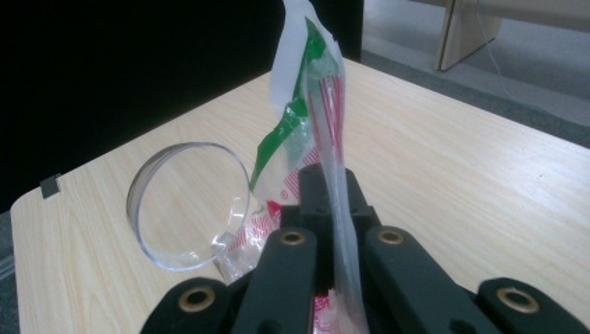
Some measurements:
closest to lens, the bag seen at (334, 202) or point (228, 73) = the bag seen at (334, 202)
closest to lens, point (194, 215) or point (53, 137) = point (194, 215)
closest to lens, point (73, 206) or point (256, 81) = point (73, 206)
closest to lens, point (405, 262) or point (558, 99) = point (405, 262)
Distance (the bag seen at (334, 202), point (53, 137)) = 108.3 centimetres
